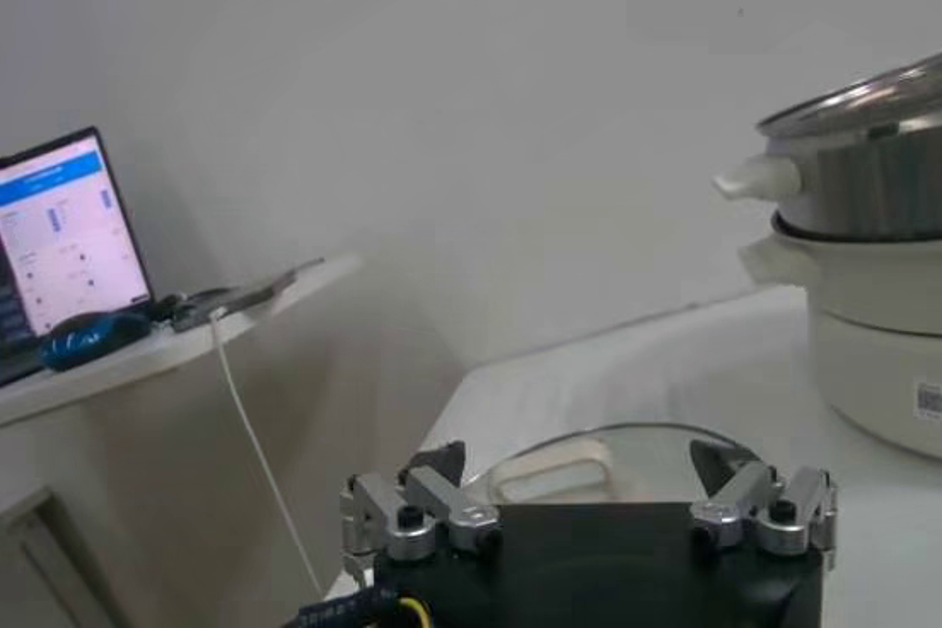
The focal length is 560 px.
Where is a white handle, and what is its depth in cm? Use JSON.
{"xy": [767, 180], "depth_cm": 35.2}
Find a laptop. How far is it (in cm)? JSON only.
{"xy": [72, 272], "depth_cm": 72.0}
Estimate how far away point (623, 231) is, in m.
0.723
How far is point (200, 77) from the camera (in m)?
0.731
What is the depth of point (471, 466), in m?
0.530
